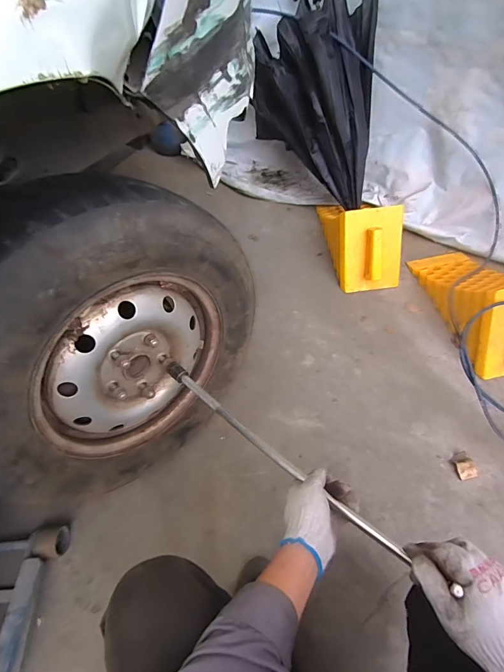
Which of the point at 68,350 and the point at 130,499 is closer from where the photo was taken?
the point at 68,350

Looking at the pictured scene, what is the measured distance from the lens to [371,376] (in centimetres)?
98.2

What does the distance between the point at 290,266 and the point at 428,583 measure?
1006 mm

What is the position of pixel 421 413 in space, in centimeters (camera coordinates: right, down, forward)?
(43.7, 20.0, 90.1)

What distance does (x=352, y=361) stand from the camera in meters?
1.020

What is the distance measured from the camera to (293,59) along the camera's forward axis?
1.101m

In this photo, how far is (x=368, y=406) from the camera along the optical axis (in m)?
0.936

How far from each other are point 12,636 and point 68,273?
699 mm

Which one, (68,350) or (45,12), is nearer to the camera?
(45,12)

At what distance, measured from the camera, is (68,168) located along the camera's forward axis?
0.726 meters

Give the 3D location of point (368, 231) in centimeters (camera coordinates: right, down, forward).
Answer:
(34.4, -30.6, 106.6)

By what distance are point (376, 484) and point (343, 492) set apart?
0.373m

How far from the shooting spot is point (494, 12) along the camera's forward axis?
979 mm

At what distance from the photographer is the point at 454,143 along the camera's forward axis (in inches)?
46.52

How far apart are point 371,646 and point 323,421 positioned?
0.454 m

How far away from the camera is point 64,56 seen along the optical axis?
307 millimetres

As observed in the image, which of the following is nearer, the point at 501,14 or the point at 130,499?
the point at 130,499

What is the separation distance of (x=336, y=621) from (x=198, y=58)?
1.001 m

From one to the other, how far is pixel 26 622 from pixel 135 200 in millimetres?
837

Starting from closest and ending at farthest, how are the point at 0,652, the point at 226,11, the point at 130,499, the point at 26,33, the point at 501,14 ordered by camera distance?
the point at 26,33, the point at 226,11, the point at 0,652, the point at 130,499, the point at 501,14

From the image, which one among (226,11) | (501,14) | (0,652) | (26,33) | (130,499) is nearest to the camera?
(26,33)

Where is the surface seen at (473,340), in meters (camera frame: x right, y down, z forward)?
(0.574, 0.012, 0.916)

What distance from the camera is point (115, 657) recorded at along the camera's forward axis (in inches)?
13.20
